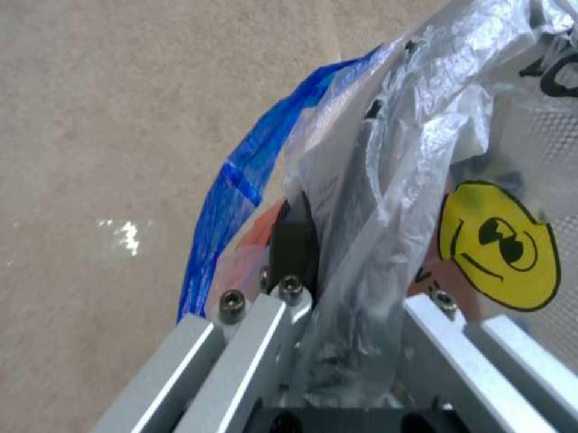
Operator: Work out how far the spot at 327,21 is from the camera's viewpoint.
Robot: approx. 642 mm
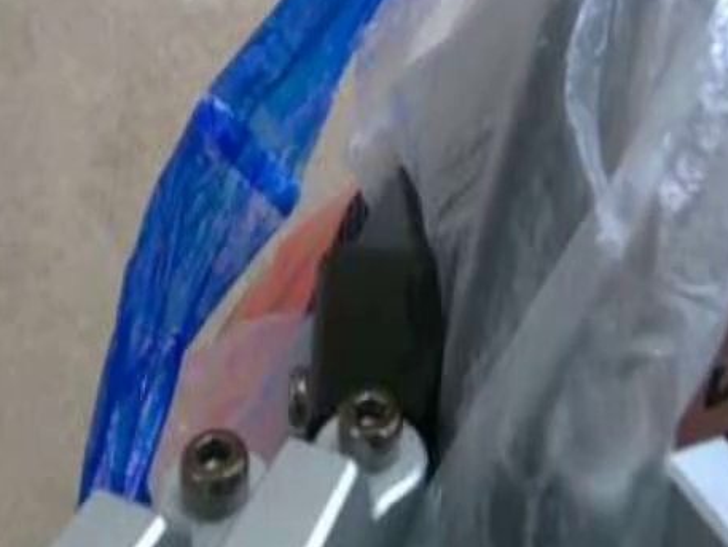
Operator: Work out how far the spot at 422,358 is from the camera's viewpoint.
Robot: approx. 110 mm
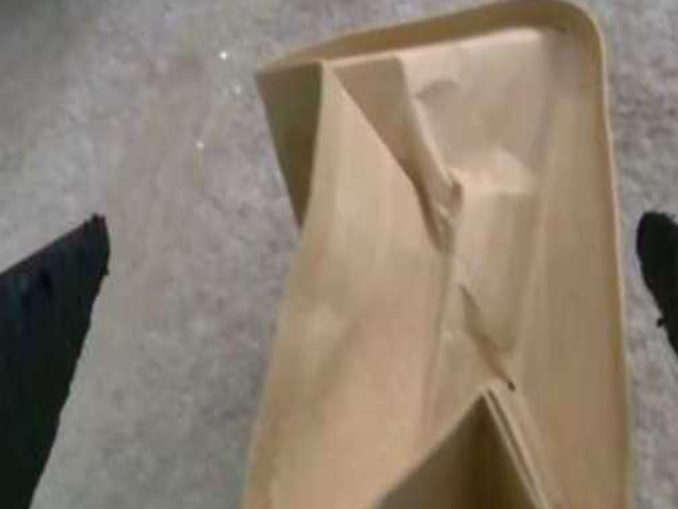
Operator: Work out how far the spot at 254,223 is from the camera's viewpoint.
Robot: approx. 242 mm
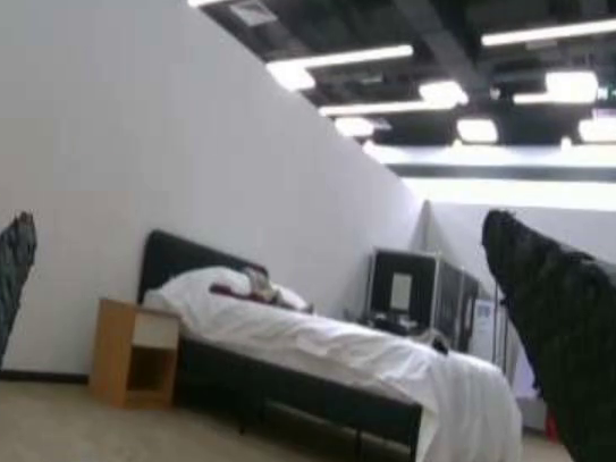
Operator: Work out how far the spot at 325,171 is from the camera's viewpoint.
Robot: approx. 5511 mm
